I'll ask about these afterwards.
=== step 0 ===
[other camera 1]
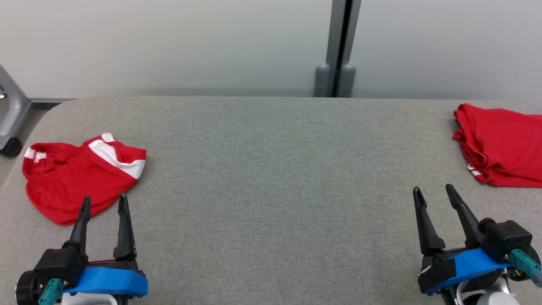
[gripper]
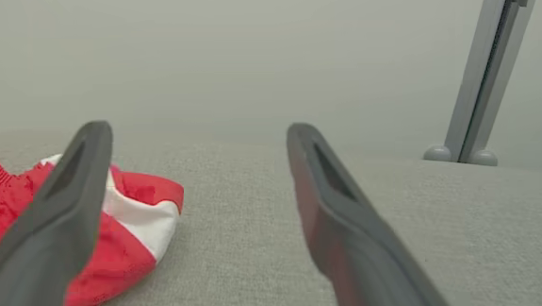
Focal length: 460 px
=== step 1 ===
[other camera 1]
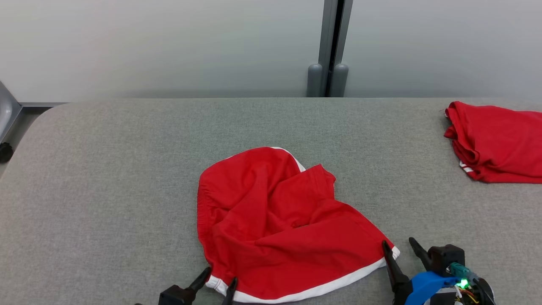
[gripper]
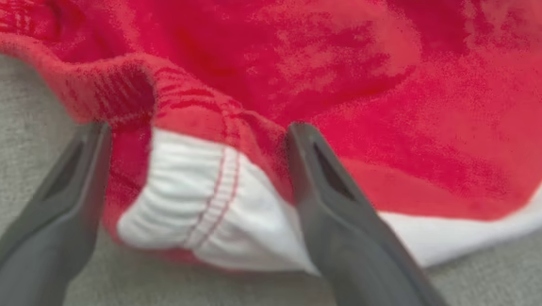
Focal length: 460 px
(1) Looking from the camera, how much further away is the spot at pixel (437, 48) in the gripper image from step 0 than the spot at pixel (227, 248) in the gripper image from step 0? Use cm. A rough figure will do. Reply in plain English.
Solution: Subtracting the depth of the spot at pixel (227, 248) in the gripper image from step 0 from that of the spot at pixel (437, 48) in the gripper image from step 0 gives 37 centimeters.
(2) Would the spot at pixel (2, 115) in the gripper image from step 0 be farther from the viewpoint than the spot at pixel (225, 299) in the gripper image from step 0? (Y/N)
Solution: Y.
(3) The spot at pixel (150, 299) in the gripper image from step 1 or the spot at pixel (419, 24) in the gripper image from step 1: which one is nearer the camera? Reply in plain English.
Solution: Between the spot at pixel (419, 24) in the gripper image from step 1 and the spot at pixel (150, 299) in the gripper image from step 1, the nearer to the camera turns out to be the spot at pixel (150, 299) in the gripper image from step 1.
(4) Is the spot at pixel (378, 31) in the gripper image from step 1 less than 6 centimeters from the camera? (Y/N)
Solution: N.
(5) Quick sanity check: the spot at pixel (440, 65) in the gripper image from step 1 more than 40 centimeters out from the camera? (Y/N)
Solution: N.
